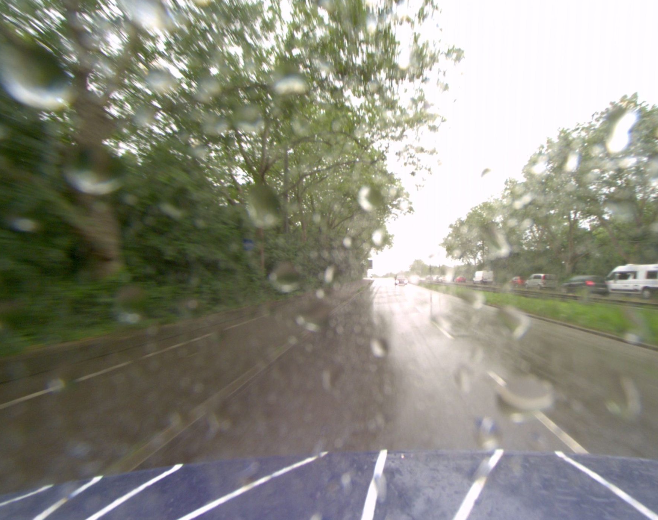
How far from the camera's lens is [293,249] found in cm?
2728

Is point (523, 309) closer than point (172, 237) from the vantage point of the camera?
No

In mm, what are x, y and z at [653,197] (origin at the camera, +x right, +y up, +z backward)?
(35106, 6818, -32112)

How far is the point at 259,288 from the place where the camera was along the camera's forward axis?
18.2 metres

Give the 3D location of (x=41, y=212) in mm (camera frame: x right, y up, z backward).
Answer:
(-5106, 830, -7286)

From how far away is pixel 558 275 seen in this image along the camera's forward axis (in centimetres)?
4403

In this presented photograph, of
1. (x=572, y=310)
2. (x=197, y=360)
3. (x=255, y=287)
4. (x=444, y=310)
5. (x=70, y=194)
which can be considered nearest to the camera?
(x=197, y=360)

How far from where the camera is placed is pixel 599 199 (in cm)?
3420

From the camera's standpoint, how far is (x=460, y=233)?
75.9 metres

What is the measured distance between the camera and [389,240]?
250 ft

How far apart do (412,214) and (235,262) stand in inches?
1171

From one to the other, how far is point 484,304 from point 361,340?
10.4 metres

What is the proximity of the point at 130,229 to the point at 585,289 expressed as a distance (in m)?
27.4

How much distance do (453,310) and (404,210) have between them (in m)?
24.4

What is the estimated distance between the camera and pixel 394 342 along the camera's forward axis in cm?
830

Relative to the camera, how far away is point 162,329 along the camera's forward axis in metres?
10.2

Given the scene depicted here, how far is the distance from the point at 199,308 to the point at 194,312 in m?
0.64

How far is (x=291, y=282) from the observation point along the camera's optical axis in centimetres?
2546

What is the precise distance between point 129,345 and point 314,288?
76.9ft

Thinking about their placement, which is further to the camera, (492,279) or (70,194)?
(492,279)

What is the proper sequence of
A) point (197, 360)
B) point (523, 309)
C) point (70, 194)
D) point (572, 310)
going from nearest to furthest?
point (197, 360) < point (70, 194) < point (572, 310) < point (523, 309)

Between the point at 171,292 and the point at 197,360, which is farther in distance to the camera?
the point at 171,292

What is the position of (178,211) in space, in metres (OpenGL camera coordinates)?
(-4.81, 1.57, -12.49)
